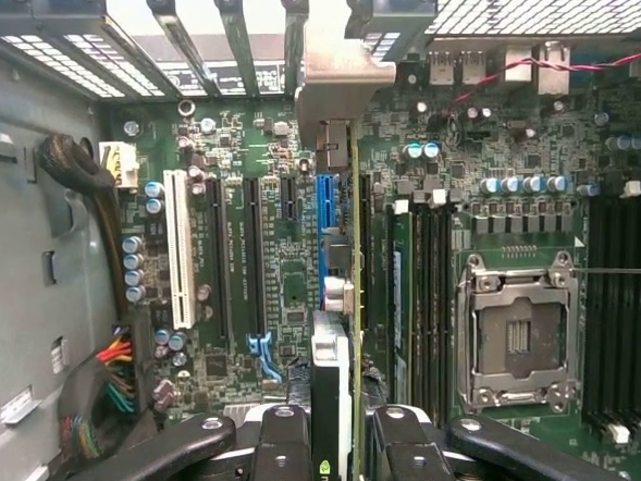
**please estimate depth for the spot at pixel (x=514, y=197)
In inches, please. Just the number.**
10.0

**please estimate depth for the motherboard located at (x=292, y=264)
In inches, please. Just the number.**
9.7

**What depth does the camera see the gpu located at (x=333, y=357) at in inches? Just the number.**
4.9

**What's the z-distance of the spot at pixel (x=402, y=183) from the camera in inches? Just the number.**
9.6

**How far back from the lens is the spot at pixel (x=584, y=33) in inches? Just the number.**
8.4

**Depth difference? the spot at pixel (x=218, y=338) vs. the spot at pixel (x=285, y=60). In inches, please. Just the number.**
2.5

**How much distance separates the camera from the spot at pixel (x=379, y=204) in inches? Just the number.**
9.7

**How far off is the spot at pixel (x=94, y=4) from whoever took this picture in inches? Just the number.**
5.0

